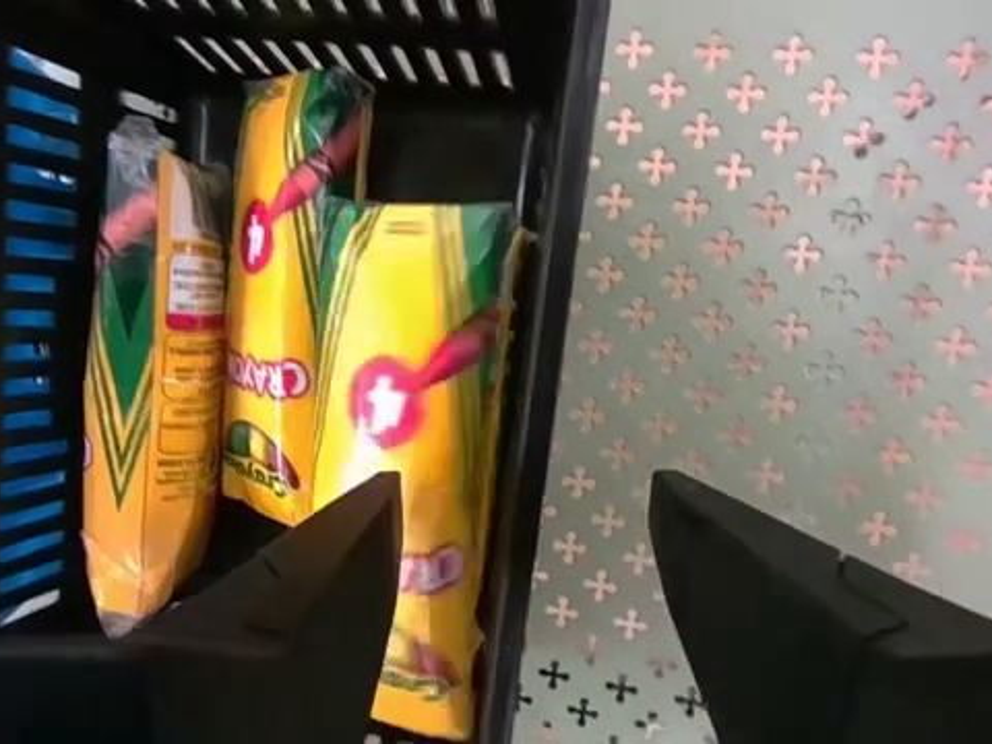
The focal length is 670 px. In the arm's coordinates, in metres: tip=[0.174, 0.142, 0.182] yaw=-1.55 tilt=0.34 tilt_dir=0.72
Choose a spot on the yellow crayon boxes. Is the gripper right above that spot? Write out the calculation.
Yellow crayon boxes: pixel (391, 414)
Going straight down, the gripper lands at: (530, 495)
Gap right in the picture ≈ -0.024 m
Gap up in the picture ≈ 0.013 m
Picture right, in the arm's axes = (cos(yaw), sin(yaw)) = (cos(-1.55), sin(-1.55)) = (0.021, -1.000)
Picture up, in the arm's axes = (-sin(yaw), cos(yaw)) = (1.000, 0.021)
Move = gap right * picture right + gap up * picture up = -0.024 * (0.021, -1.000) + 0.013 * (1.000, 0.021) = (0.012, 0.024) m
Goal = tip + move = (0.174, 0.142) + (0.012, 0.024) = (0.186, 0.166) m
Distance to move = sqrt(0.012^2 + 0.024^2) = 0.027 m
Lined up (within 0.02 m)? 0.027 >= 0.02, so no
